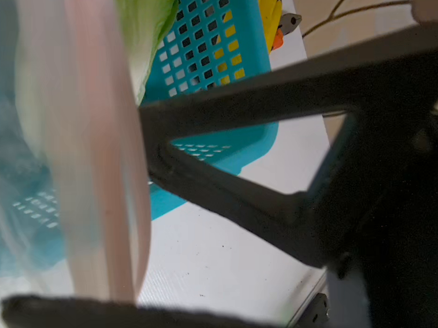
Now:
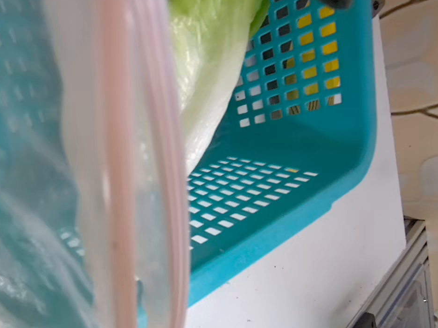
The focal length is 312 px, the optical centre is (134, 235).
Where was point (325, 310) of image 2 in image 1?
[278, 289]
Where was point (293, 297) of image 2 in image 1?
[244, 275]
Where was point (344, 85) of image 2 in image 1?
[249, 74]
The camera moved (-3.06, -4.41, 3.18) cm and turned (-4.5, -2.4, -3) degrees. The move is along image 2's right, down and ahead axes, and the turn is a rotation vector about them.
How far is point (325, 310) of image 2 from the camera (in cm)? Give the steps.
In image 1: (278, 289)
Lens distortion: small
Corrected for the turn = (278, 289) rotated by (4.5, 2.4, 3) degrees = (290, 273)
Parallax in y = 273 − 310 = -37 px
Pixels from centre = 273 − 235 = 38 px
Depth = (focal length × move down − pixels from centre × move ahead) / parallax = (312 × (-4.41) − 38 × 3.18) / (-37) = (-1375.92 − 120.84) / (-37) = -1496.76 / (-37) = 40.5 cm
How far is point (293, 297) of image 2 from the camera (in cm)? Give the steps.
In image 1: (244, 275)
Lens distortion: small
Corrected for the turn = (244, 275) rotated by (4.5, 2.4, 3) degrees = (256, 257)
Parallax in y = 257 − 297 = -40 px
Pixels from centre = 257 − 235 = 22 px
Depth = (focal length × move down − pixels from centre × move ahead) / parallax = (312 × (-4.41) − 22 × 3.18) / (-40) = (-1375.92 − 69.96) / (-40) = -1445.88 / (-40) = 36.1 cm
